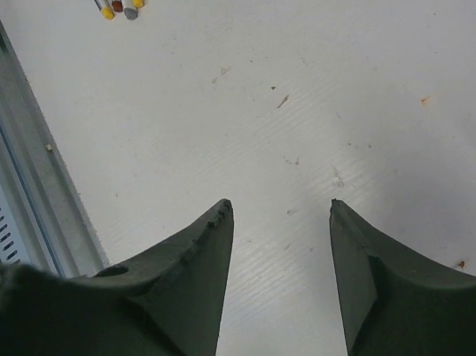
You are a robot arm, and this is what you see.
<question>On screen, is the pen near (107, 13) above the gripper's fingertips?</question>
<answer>Yes</answer>
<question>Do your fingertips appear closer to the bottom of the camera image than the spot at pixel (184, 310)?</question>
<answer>No</answer>
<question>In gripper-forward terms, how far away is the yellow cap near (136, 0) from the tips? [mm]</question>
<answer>276 millimetres</answer>
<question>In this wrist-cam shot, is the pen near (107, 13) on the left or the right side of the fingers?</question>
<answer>Left</answer>
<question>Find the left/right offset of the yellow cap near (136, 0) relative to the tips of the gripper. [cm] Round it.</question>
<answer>15 centimetres to the left</answer>
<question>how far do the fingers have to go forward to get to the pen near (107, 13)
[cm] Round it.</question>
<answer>27 centimetres</answer>
